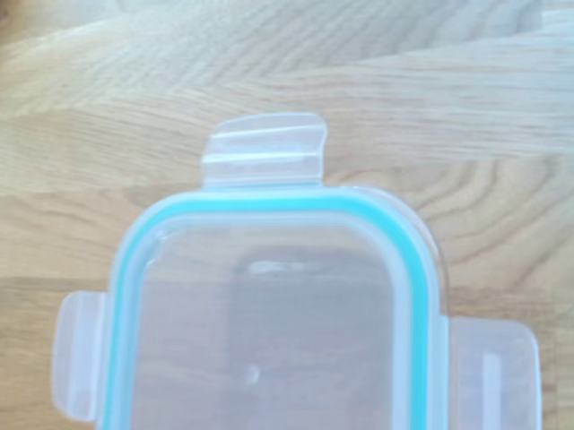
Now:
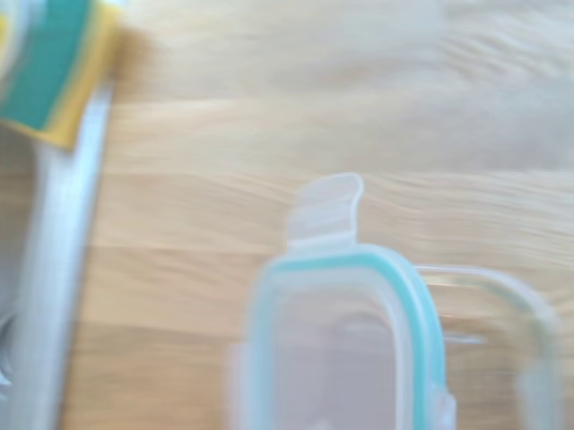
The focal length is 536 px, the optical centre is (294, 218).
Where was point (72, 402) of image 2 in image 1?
out of view
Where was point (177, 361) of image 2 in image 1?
[52, 312]
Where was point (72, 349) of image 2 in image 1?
out of view
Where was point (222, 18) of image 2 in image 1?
out of view
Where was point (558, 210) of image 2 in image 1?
[422, 91]
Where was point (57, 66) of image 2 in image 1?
out of view
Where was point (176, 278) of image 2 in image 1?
[45, 225]
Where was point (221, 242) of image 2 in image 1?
[83, 180]
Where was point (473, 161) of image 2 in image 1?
[327, 47]
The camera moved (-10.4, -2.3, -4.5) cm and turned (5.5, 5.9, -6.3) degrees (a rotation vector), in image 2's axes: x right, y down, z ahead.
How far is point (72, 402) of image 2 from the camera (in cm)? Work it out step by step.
In image 1: out of view, so can't triangulate
Estimated depth ≈ 35.1 cm
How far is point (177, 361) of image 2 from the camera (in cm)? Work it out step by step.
In image 1: (52, 312)
Lens distortion: small
Corrected for the turn = (52, 312) rotated by (-5.5, -5.9, 6.3) degrees = (-36, 340)
Parallax in x = -36 - 177 = -213 px
Pixels from centre = -36 - 294 = -330 px
Depth = (focal length · move right - pixels from centre · move ahead) / parallax = (536 · (-10.4) - (-330) · (-4.5)) / (-213) = (-5574.4 - 1485) / (-213) = -7059.4 / (-213) = 33.1 cm
